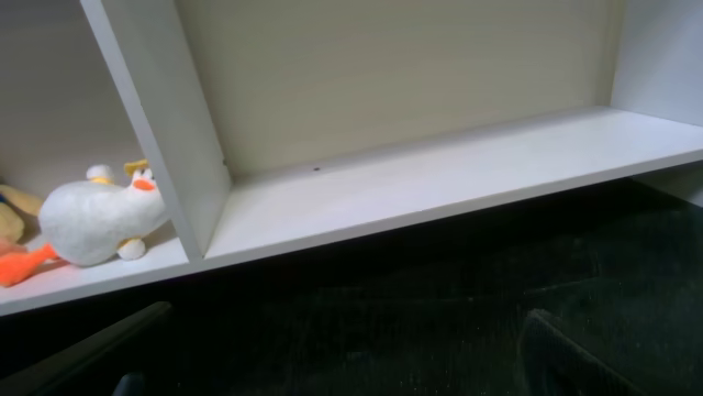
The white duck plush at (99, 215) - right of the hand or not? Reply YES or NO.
NO
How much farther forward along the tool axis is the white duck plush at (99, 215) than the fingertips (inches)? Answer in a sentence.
Moving straight along its axis, the tool tip reaches the level of the white duck plush at (99, 215) after 7.4in.
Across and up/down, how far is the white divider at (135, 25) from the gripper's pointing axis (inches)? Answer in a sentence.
Aligning the claw with the white divider at (135, 25) in the tool frame takes 6.6in left and 2.5in up.
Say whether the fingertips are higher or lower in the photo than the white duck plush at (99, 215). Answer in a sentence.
In the photo, the fingertips appear lower than the white duck plush at (99, 215).
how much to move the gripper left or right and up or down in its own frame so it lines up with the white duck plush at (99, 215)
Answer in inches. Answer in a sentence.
The in-plane displacement from the gripper axis to the white duck plush at (99, 215) amounts to 8.7in left and 3.2in down.
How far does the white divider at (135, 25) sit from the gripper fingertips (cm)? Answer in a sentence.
The distance from the fingertips to the white divider at (135, 25) is 28.7cm.
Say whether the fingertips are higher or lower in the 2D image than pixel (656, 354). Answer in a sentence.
In the 2D image, the fingertips appear higher than pixel (656, 354).
